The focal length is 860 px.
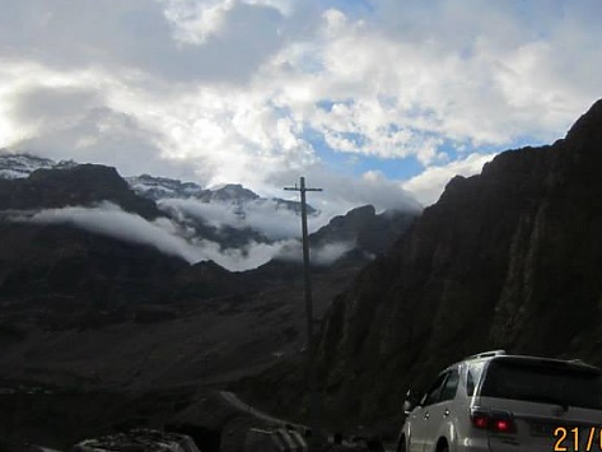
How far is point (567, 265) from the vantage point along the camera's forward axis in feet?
158

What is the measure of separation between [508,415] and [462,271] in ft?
174

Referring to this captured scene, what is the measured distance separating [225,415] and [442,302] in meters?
21.4

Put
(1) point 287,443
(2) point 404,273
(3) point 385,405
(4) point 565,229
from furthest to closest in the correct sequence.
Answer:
1. (2) point 404,273
2. (3) point 385,405
3. (4) point 565,229
4. (1) point 287,443

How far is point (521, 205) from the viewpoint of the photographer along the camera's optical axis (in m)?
61.5

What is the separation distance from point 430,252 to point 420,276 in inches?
94.0

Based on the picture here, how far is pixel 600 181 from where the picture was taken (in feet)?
163

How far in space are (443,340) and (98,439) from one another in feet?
175

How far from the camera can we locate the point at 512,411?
33.2ft

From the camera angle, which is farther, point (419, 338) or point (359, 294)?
point (359, 294)

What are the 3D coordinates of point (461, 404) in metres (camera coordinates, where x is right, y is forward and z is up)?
(2.03, 10.94, -2.25)

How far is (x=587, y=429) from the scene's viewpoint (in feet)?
33.0

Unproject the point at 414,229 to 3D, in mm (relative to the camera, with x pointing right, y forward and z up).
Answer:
(10043, 75683, -341)

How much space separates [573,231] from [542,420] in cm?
4103

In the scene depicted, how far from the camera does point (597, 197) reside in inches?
1940

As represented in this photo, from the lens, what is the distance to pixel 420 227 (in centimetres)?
7426

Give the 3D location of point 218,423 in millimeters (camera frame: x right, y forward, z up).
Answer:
(-6556, 70604, -15743)

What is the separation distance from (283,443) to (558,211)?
38535mm

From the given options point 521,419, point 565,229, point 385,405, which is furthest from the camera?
point 385,405

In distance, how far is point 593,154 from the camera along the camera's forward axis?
5101 cm

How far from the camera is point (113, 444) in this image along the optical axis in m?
6.97

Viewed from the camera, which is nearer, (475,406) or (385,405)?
(475,406)

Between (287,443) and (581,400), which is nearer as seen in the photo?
(581,400)
